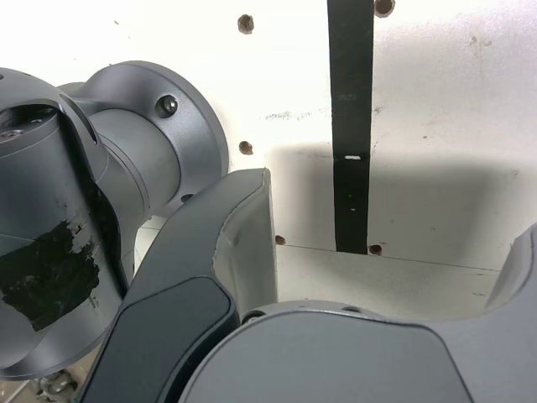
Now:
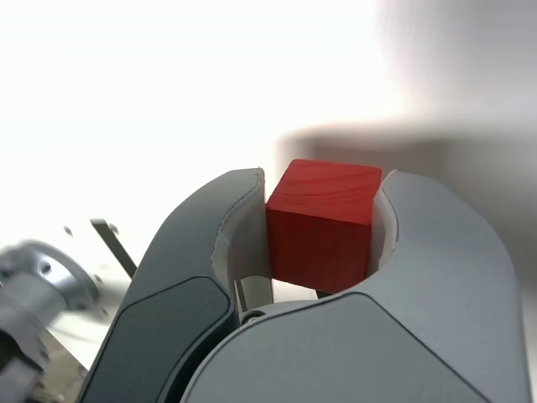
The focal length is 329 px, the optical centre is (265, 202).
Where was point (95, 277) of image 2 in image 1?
[239, 144]
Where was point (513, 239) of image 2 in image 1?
out of view
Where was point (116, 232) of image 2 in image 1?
[382, 15]
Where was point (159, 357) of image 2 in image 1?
on the gripper
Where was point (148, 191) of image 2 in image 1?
out of view
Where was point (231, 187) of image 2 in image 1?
moved
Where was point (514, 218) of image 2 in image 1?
out of view
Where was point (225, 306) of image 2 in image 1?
on the gripper
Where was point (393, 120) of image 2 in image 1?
out of view
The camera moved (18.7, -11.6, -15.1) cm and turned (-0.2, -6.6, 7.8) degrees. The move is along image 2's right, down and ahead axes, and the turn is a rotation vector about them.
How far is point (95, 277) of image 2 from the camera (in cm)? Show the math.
Match in image 1: (239, 144)
Lens distortion: small
With the camera's turn undone = (239, 144) rotated by (0.2, 6.6, -7.8) degrees = (269, 145)
Parallax in x = 269 - 95 = 174 px
Pixels from centre = 269 - 265 = 4 px
Depth = (focal length * move right - pixels from centre * move ahead) / parallax = (329 * 18.7 - 4 * (-15.1)) / 174 = (6152.3 - (-60.4)) / 174 = 6212.7 / 174 = 35.7 cm
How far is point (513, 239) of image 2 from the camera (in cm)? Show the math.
Match in image 1: out of view, so can't triangulate
Estimated depth ≈ 16.7 cm
